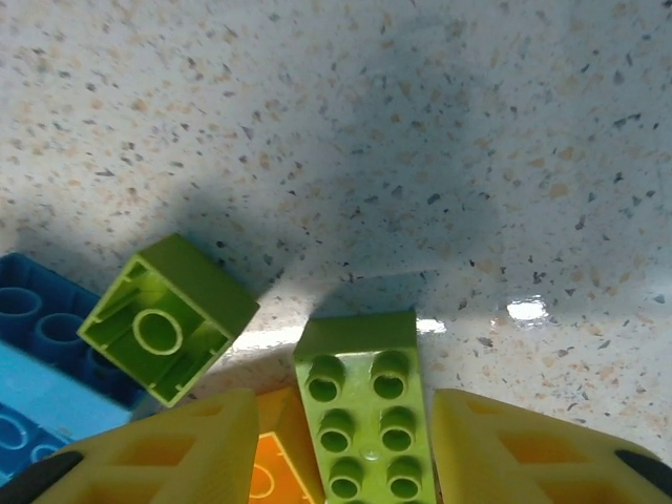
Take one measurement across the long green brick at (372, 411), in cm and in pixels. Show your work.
Real span ~ 3.1 cm
Opposite edges: (306, 419), (424, 405)
Span in the image = sqrt((424 - 306)**2 + (419 - 405)**2) = 119 px
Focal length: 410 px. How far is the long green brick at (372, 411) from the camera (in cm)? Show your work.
Distance = focal length * real span / span in the image = 410 * 3.1 / 119 = 10.7 cm
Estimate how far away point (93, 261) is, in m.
0.126
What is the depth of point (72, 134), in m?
0.113
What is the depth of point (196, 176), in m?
0.112
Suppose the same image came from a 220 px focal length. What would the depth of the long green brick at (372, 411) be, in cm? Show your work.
Distance = focal length * real span / span in the image = 220 * 3.1 / 119 = 5.7 cm
